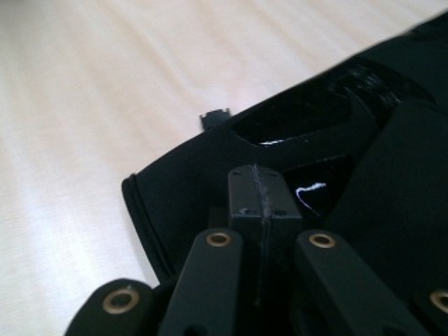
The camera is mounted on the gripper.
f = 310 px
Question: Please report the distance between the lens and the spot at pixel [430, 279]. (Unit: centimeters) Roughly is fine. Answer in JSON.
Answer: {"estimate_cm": 9}

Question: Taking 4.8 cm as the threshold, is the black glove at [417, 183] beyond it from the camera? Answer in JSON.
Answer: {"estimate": true}

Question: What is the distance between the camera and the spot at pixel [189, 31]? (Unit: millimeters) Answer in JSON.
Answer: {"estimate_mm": 170}

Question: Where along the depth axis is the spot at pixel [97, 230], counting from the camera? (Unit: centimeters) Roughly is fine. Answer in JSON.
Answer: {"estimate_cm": 12}

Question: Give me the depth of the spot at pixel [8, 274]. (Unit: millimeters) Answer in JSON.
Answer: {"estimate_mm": 118}

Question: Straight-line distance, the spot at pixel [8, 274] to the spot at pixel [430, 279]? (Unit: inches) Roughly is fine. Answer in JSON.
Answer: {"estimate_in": 6}

